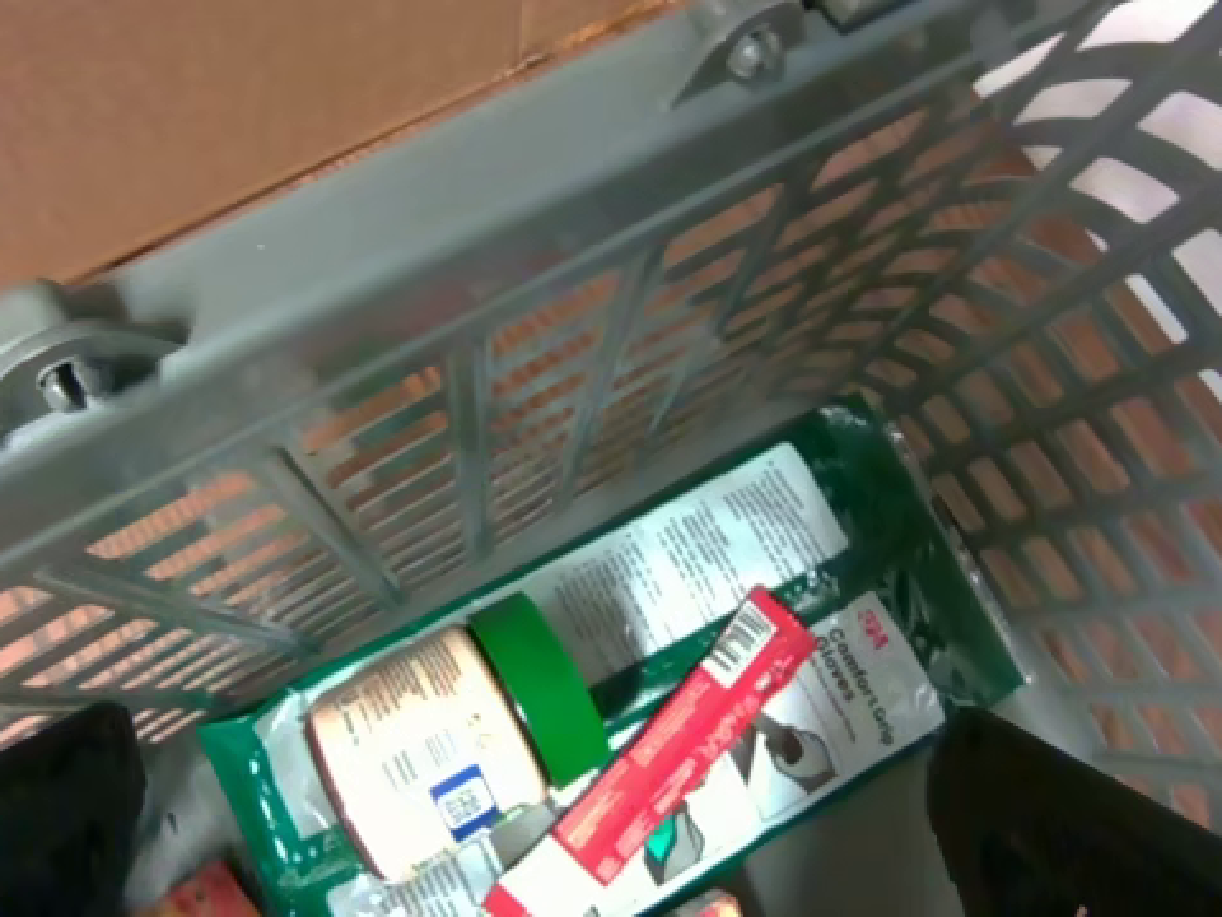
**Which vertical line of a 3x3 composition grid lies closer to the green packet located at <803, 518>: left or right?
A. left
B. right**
B

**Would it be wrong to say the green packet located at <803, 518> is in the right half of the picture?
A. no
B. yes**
A

